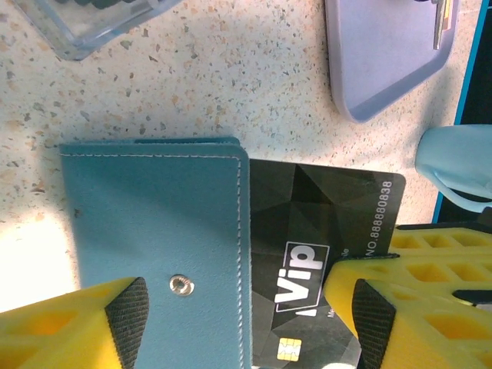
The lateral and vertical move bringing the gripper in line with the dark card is 22mm to the right and 18mm up.
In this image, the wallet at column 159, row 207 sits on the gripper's left.
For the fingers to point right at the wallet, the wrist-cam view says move up.
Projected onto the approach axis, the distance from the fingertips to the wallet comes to 15mm.
